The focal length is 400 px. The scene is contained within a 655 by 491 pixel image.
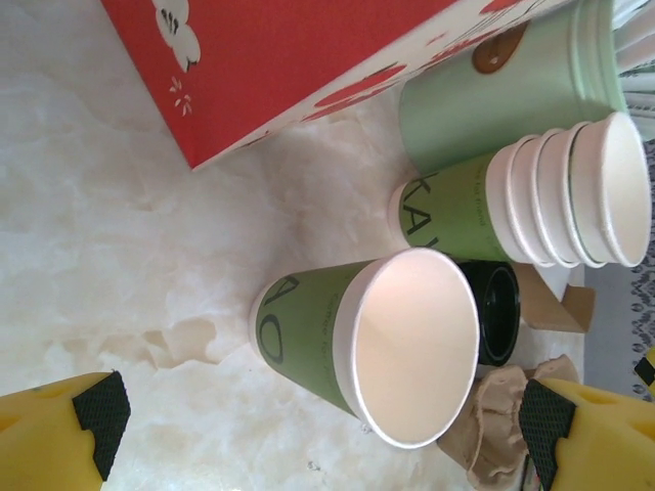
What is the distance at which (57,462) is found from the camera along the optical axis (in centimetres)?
7.2

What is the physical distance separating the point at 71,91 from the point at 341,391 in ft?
0.63

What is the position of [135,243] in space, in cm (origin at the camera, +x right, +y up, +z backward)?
(-9.7, 0.3, -21.0)

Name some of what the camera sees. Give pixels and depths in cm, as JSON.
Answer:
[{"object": "cup", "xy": [399, 343], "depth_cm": 23.3}]

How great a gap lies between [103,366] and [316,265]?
0.14 meters

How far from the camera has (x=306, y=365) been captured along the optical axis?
0.617 ft

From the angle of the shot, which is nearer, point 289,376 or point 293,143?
point 289,376

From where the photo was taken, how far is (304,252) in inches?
10.93

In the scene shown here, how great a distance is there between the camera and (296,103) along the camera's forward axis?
0.15 m

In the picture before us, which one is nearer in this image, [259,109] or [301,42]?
[301,42]

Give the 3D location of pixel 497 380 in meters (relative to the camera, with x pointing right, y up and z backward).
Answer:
(0.151, -0.111, -0.340)

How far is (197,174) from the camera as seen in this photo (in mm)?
233

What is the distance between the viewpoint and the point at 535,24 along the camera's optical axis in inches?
10.20

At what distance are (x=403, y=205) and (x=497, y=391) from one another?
207 mm

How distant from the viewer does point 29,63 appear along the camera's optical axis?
0.18 metres

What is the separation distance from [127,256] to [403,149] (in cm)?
24.0

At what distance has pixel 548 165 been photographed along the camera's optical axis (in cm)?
21.9

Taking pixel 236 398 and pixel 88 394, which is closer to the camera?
pixel 88 394
